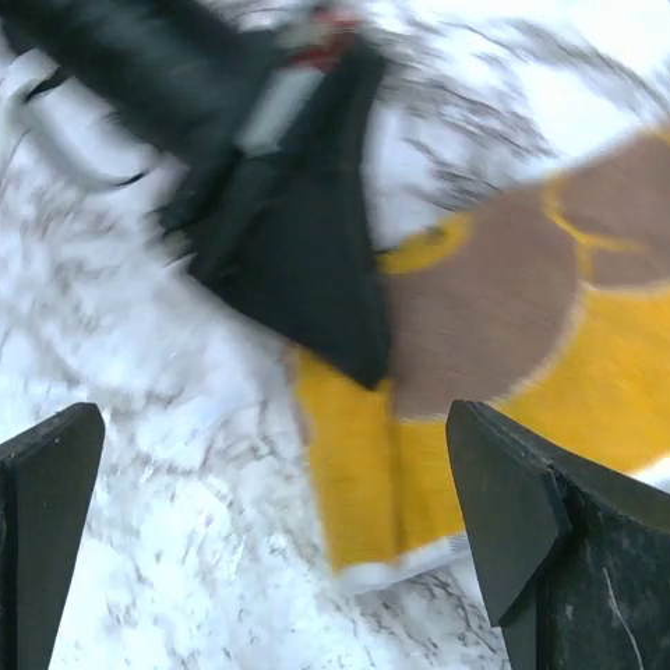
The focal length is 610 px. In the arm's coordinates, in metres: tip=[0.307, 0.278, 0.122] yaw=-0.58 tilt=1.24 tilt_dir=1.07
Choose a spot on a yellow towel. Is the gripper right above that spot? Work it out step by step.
Yellow towel: at (645, 303)
Where the gripper would land: (343, 471)
Offset right in the picture ≈ 0.121 m
Offset up in the picture ≈ 0.056 m
Picture right, in the arm's axes = (cos(yaw), sin(yaw)) = (cos(-0.58), sin(-0.58)) = (0.836, -0.548)
Picture up, in the arm's axes = (-sin(yaw), cos(yaw)) = (0.548, 0.836)
Move = offset right × picture right + offset up × picture up = 0.121 × (0.836, -0.548) + 0.056 × (0.548, 0.836) = (0.132, -0.019) m
Target = tip + move = (0.307, 0.278) + (0.132, -0.019) = (0.439, 0.259) m
Distance to move = √(0.132² + (-0.019)²) = 0.133 m
Lined up (within 0.02 m)? 0.133 ≥ 0.02, so no
